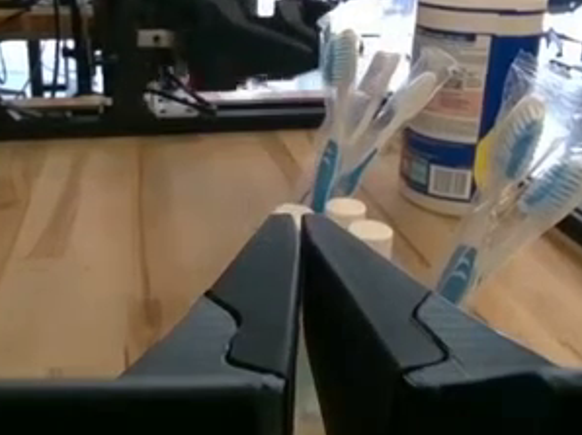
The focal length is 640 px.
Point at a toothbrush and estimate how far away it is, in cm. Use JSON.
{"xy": [411, 98], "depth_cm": 36.3}
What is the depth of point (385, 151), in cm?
70.8
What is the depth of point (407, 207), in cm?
58.0
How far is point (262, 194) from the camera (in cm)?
61.4
